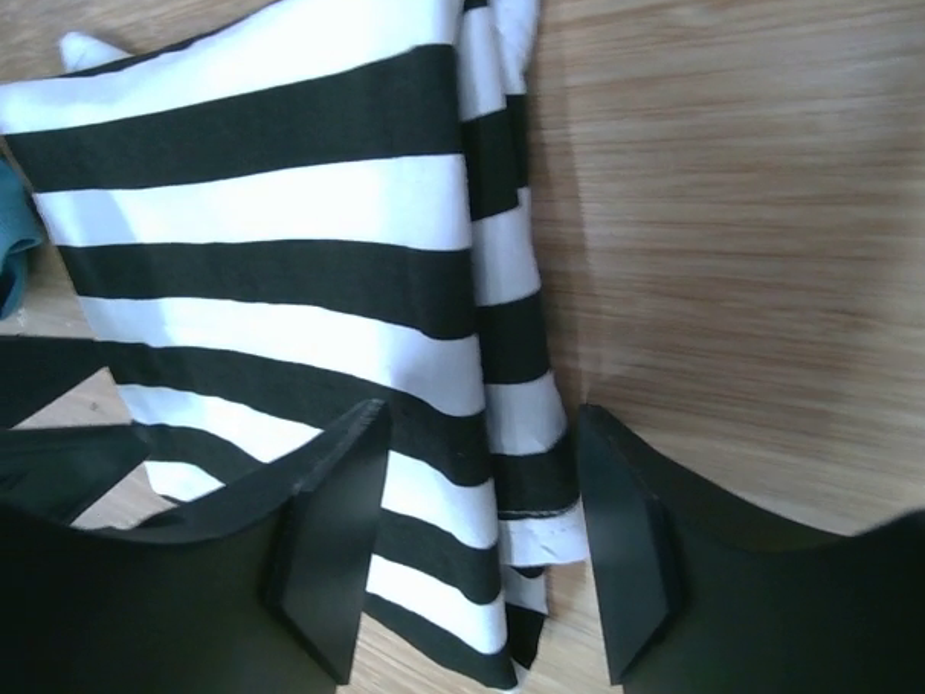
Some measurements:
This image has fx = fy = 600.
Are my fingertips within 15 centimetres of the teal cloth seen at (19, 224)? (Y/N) N
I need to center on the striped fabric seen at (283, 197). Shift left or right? left
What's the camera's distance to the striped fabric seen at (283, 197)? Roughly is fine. 15 centimetres
